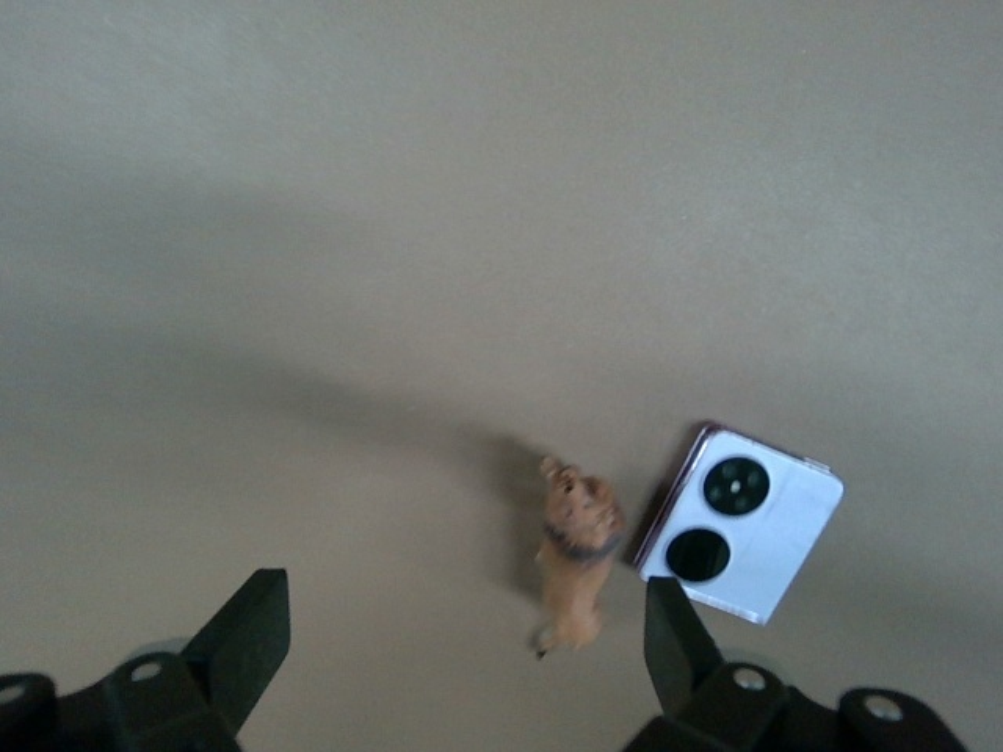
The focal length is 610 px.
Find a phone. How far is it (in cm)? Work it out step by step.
Location: (743, 516)
Edge pixels: (700, 600), (776, 449)
Span in the image = √((776 - 700)² + (600 - 449)²) = 169 px
Actual span ≈ 8.4 cm
Distance from the camera = focal length · actual span / span in the image = 610 · 8.4 / 169 = 30.3 cm
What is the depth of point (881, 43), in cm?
25.3
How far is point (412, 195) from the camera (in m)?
0.271
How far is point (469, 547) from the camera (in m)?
0.312
